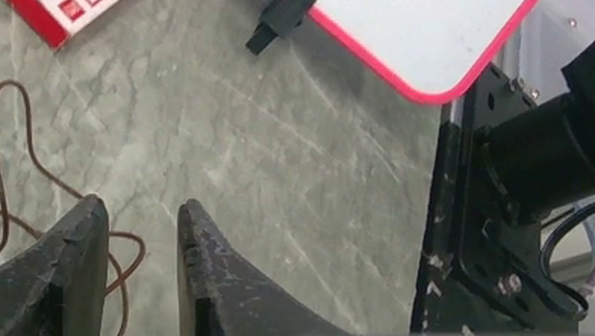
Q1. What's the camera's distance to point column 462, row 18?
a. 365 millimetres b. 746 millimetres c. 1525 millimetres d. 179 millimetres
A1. a. 365 millimetres

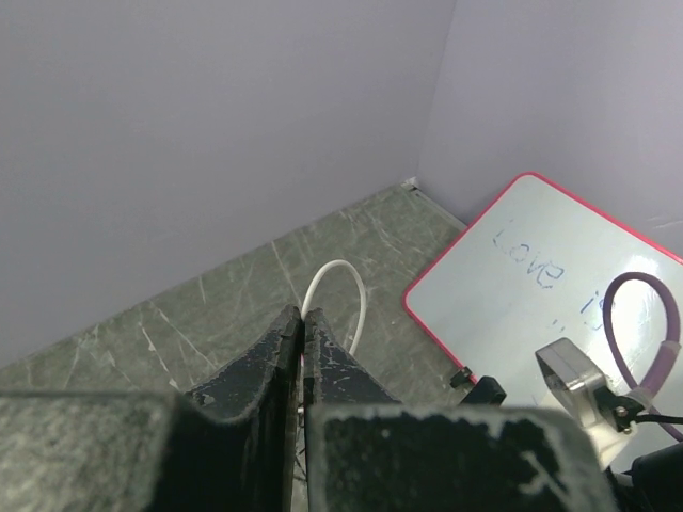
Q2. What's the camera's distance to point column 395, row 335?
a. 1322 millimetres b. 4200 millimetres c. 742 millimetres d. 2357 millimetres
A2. c. 742 millimetres

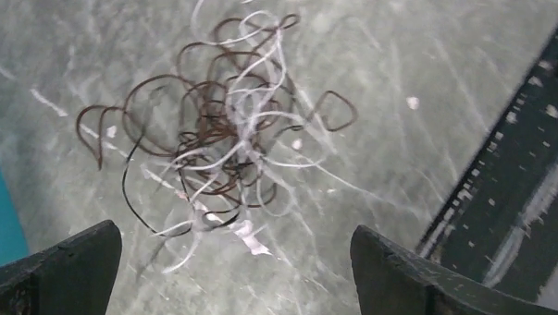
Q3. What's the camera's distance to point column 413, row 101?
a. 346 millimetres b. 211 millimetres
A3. a. 346 millimetres

